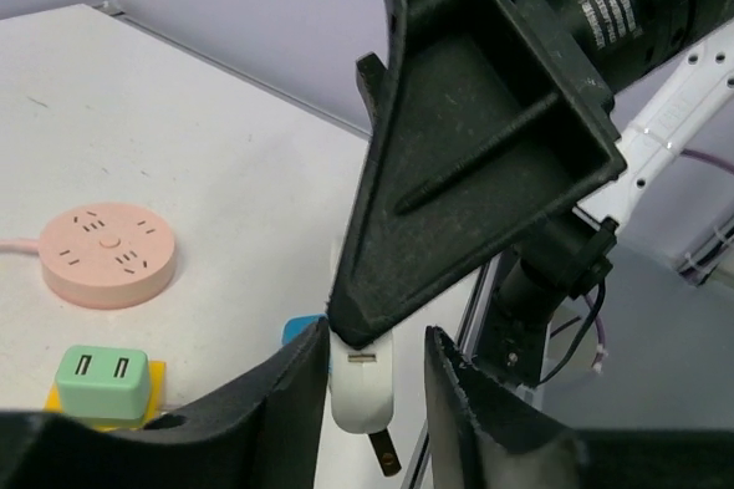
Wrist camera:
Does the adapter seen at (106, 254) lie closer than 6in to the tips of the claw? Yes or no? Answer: no
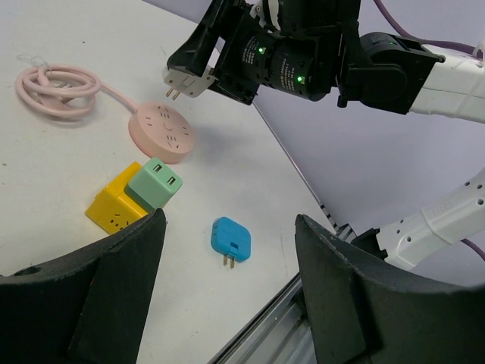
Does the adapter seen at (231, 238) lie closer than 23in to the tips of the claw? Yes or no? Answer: yes
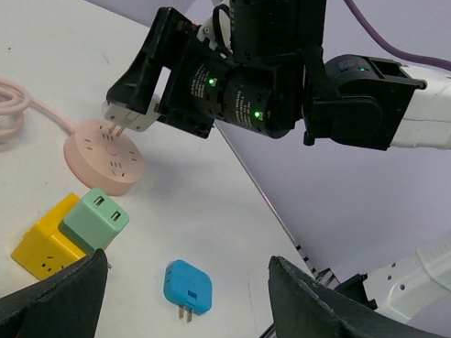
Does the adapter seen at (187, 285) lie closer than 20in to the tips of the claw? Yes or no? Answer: yes
